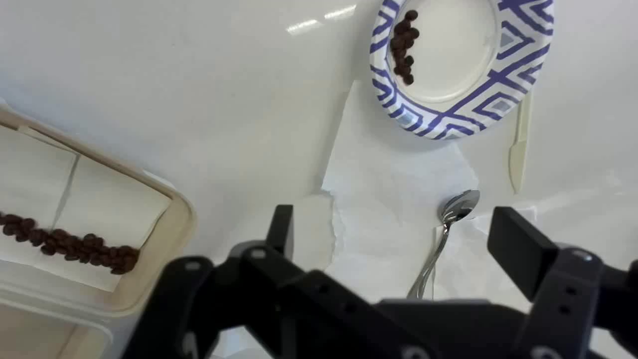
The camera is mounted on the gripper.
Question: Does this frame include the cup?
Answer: no

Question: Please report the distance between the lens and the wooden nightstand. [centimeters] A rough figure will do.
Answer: I can't find the wooden nightstand in this picture.

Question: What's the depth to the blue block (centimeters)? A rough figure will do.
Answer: The camera can't see the blue block from here.

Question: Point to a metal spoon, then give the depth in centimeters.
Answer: (456, 207), 38 centimeters

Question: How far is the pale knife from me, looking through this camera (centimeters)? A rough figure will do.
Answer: 37 centimeters

